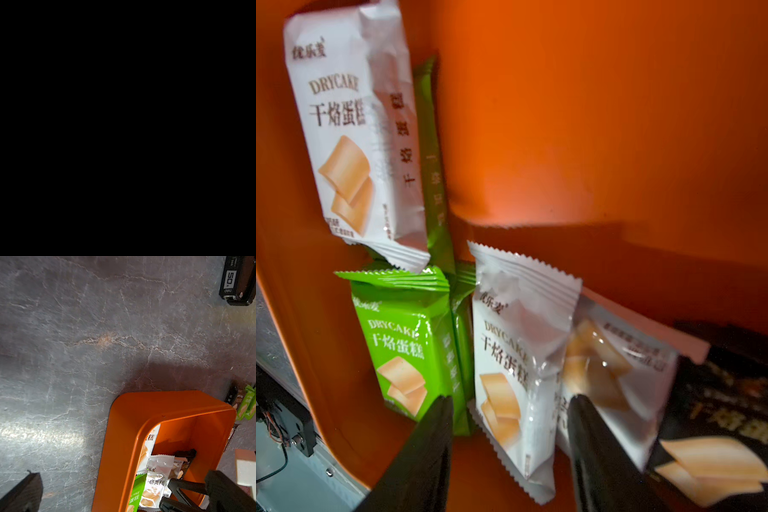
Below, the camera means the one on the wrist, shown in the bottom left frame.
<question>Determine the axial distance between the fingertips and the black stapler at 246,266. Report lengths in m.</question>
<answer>0.184 metres</answer>
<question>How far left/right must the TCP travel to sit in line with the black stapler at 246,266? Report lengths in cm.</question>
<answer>Right 14.7 centimetres</answer>
